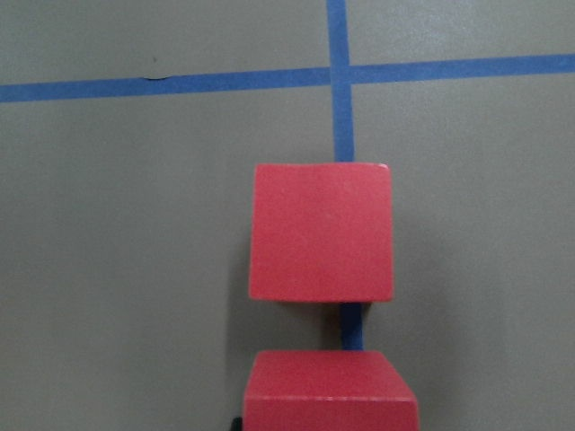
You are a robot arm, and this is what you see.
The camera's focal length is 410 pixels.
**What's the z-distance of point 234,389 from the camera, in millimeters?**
190 mm

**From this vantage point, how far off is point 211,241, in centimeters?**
20.2 cm

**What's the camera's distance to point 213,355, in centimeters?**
19.3 cm

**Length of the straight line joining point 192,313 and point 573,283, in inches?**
6.9 in

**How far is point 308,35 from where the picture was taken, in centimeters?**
21.6 cm

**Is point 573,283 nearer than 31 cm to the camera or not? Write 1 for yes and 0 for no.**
1

